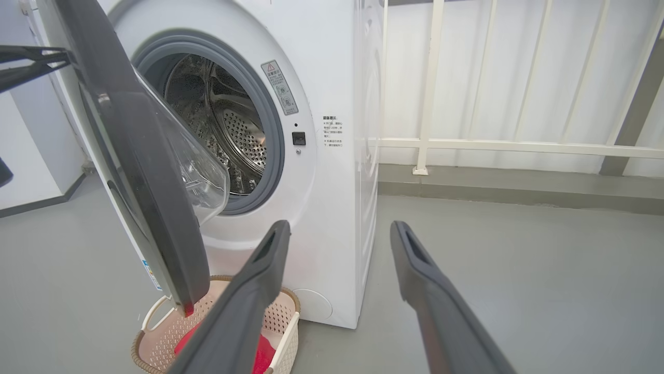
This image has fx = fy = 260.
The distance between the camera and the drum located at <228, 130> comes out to 876 millimetres.
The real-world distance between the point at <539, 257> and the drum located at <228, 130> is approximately 1148 millimetres.
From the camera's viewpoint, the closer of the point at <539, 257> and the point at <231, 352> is the point at <231, 352>.
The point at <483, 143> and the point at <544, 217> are 430 millimetres apart.
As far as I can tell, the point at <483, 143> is 1225 millimetres from the camera.
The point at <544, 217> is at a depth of 1050 millimetres.
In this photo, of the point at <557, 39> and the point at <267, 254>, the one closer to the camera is the point at <267, 254>.
